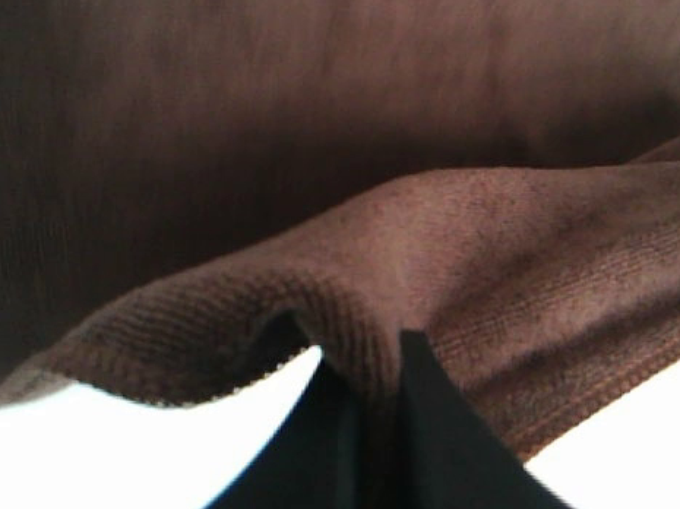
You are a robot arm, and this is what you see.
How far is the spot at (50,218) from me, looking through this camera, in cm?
approx. 17 cm
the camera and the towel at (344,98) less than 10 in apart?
yes
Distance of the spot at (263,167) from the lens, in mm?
approx. 197 mm
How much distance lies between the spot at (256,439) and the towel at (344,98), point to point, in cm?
approx. 10 cm
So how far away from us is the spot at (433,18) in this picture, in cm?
approx. 22 cm
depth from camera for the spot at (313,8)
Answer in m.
approx. 0.20 m
